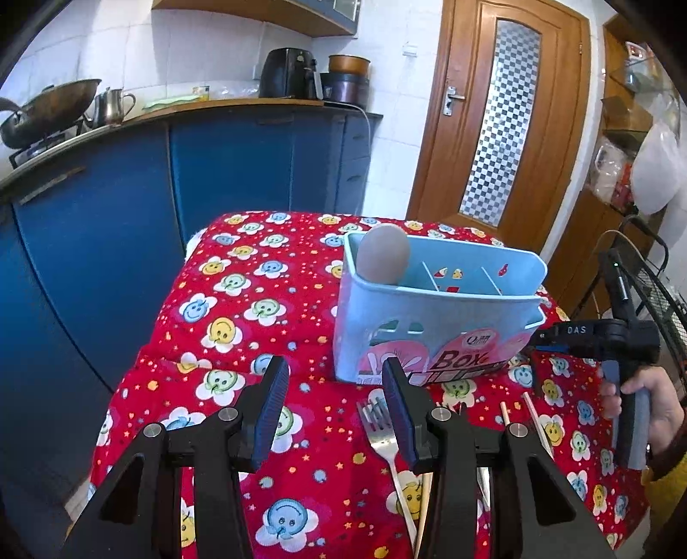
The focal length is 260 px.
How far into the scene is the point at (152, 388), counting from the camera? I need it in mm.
171 mm
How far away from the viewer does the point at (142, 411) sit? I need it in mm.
153 mm
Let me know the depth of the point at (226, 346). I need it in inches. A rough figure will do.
9 in
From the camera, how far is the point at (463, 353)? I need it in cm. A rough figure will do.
19 cm
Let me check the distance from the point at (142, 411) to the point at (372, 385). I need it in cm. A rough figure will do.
19 cm
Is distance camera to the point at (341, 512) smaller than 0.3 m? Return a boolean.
True
